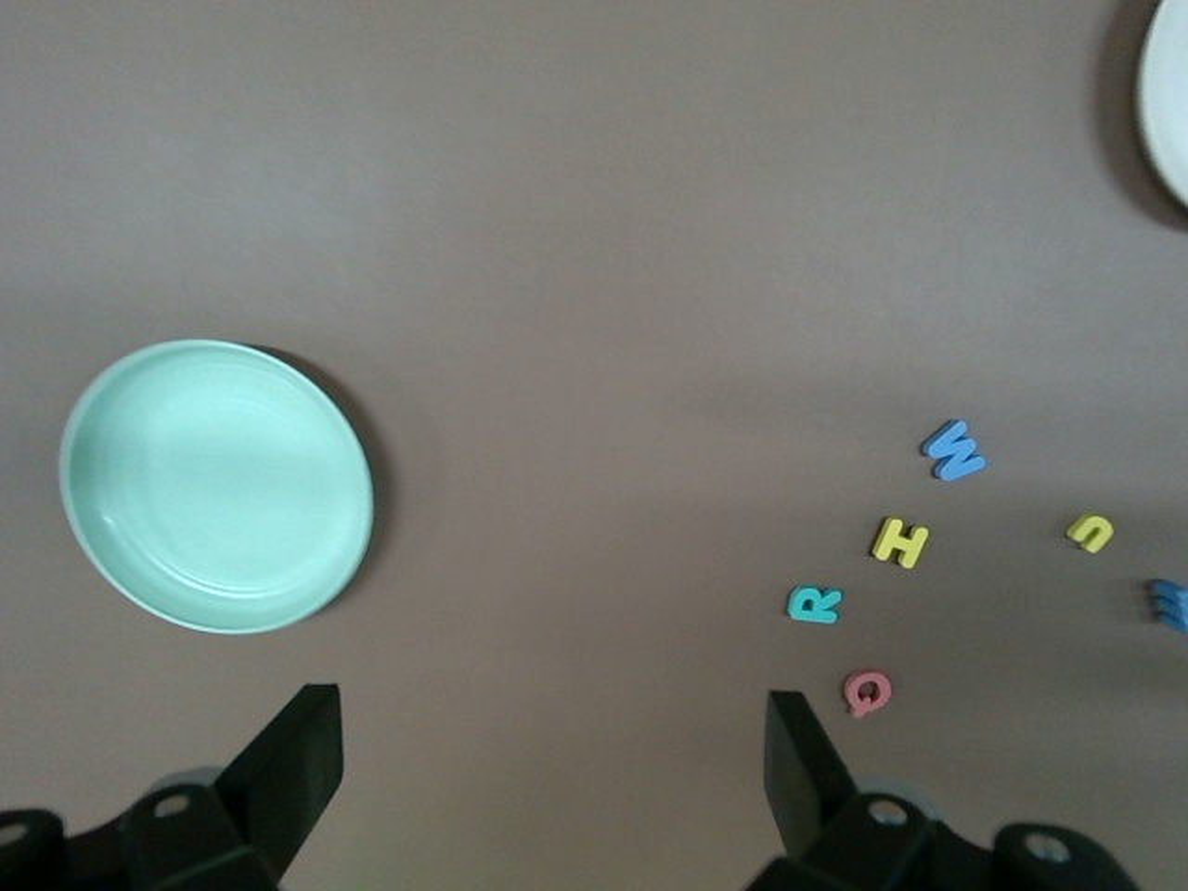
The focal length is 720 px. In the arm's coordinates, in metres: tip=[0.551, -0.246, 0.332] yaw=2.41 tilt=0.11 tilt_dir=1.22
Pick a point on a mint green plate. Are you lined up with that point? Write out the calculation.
Mint green plate: at (216, 481)
Going straight down, the gripper lands at: (563, 450)
Gap right in the image ≈ -0.237 m
Gap up in the image ≈ -0.015 m
Image right, in the arm's axes = (cos(yaw), sin(yaw)) = (cos(2.41), sin(2.41)) = (-0.744, 0.668)
Image up, in the arm's axes = (-sin(yaw), cos(yaw)) = (-0.668, -0.744)
Move = gap right * image right + gap up * image up = -0.237 * (-0.744, 0.668) + (-0.015) * (-0.668, -0.744) = (0.186, -0.147) m
Goal = tip + move = (0.551, -0.246) + (0.186, -0.147) = (0.737, -0.393) m
Distance to move = sqrt(0.186^2 + (-0.147)^2) = 0.237 m
Lined up (within 0.02 m)? 0.237 >= 0.02, so no
